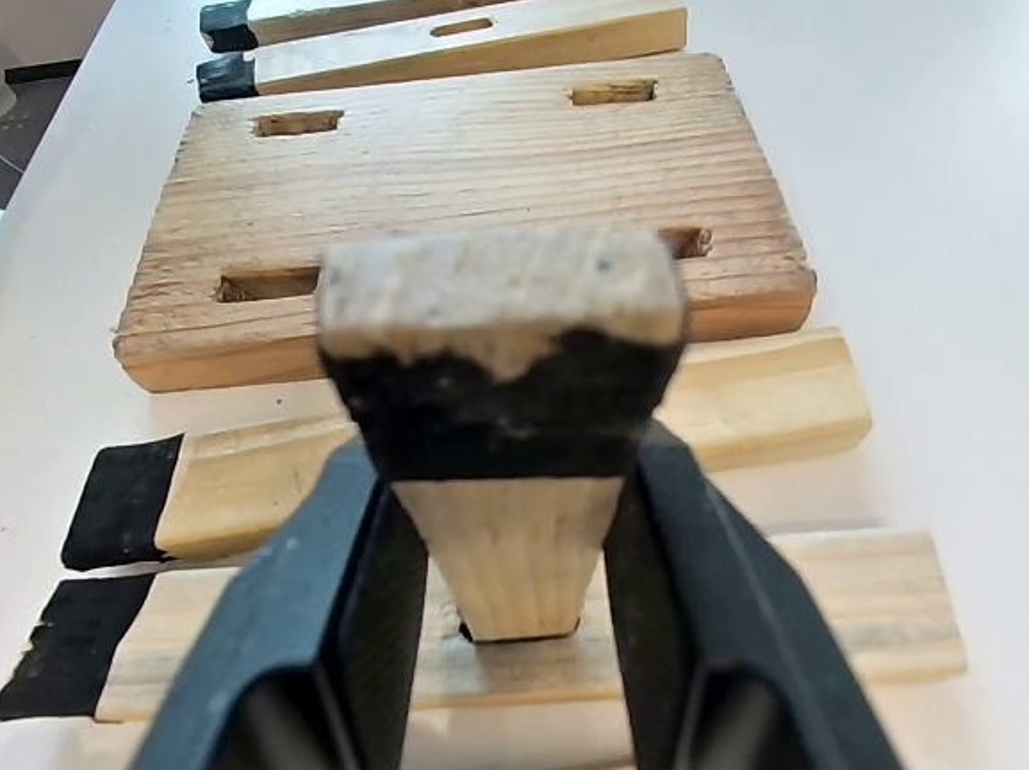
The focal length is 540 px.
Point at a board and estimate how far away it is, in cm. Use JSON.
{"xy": [280, 179], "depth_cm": 19.6}
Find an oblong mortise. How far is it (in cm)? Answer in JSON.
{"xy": [291, 122], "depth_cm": 21.7}
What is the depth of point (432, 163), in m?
0.195
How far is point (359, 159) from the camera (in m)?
0.199
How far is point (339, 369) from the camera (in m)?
0.053
